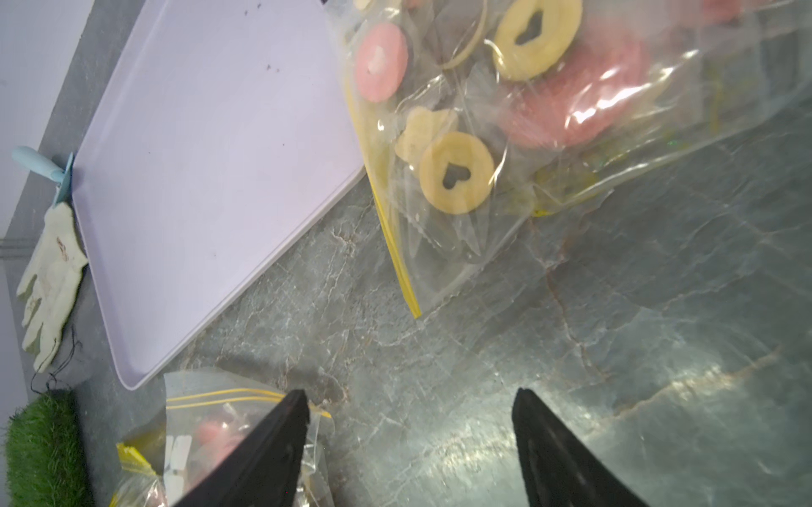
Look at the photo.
The TCP must translate sideways to align with the lilac tray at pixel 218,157, by 0.16 meters to the left.
The gripper's vertical error to the lilac tray, expressed in its own frame, is 0.04 meters up.
With respect to the gripper tips, the lateral displacement of the ziploc bag at pixel 218,404 is 0.14 meters to the left.
The lilac tray sits 0.23 meters from the camera.
Measured from the camera, the ziploc bag at pixel 218,404 is 0.21 meters away.
